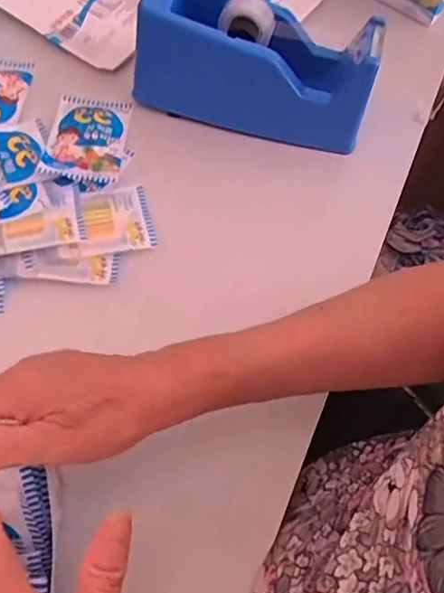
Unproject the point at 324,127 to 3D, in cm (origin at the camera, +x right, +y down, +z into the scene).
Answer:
(8.8, -14.5, 47.0)

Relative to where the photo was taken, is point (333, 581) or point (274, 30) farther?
point (274, 30)

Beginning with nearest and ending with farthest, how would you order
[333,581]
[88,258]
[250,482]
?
[333,581], [88,258], [250,482]

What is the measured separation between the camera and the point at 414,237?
114.5 centimetres

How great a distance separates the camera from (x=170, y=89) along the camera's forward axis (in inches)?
18.64

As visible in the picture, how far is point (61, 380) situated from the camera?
29.1cm

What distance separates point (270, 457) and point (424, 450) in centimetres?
21.7

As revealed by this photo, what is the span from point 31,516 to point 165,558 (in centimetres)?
20.0

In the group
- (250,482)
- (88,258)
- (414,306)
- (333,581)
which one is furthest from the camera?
(250,482)

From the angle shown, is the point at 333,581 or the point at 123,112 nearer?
the point at 333,581

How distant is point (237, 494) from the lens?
0.469 m

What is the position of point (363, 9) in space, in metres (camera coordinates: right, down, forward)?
(0.154, -0.313, 0.596)

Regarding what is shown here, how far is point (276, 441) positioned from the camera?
470mm

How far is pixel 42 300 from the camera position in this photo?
0.423 metres

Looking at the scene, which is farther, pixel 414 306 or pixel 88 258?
pixel 88 258

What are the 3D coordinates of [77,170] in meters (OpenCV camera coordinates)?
(-0.120, -0.104, 0.452)

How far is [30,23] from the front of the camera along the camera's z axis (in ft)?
1.728

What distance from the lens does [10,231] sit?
0.417m

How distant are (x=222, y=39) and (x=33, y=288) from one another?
240 millimetres

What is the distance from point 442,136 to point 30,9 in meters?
0.784

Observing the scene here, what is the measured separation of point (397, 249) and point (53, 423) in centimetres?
99.4

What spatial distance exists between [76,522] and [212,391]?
224 mm

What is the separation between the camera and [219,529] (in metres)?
0.463
